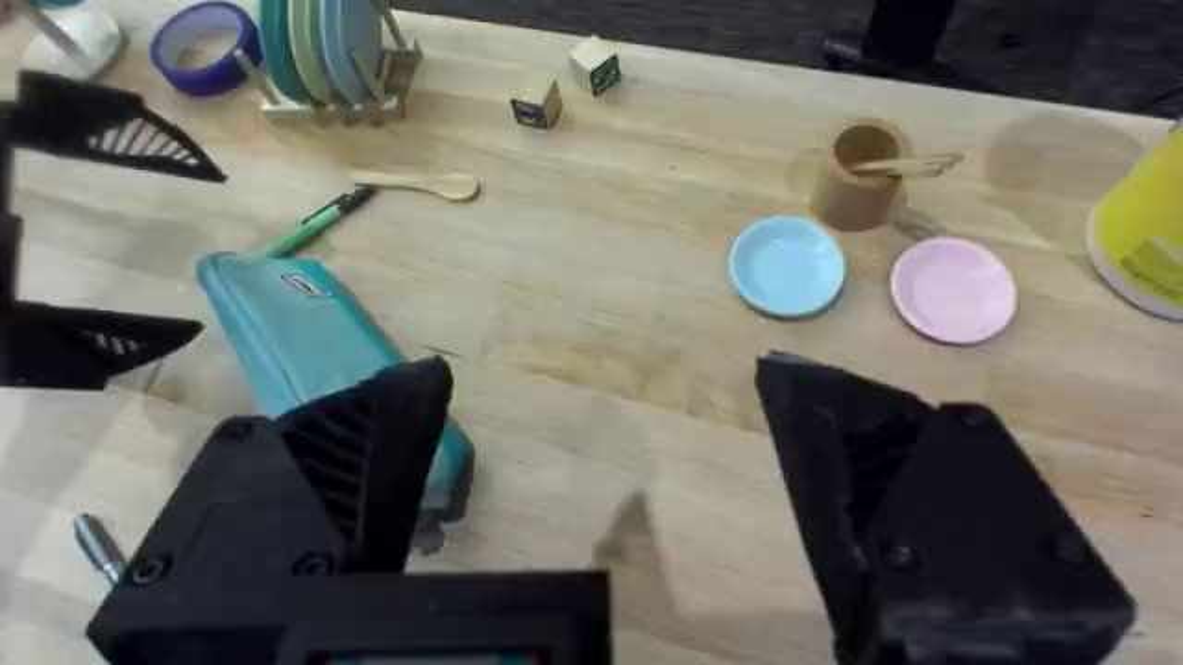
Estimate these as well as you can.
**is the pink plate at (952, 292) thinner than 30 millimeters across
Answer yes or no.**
No

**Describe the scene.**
Black gripper fingers reach over a light wooden table holding a teal zippered pouch, pens, a wooden spoon and two small wooden blocks. A blue plate and a pink plate lie near a wooden cup with sticks in it, and more plates stand in a rack at the back. A roll of purple tape is beside the rack, and part of a yellow container shows at the right edge.

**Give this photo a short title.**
Robot gripper over a tabletop

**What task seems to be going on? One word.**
Tidying

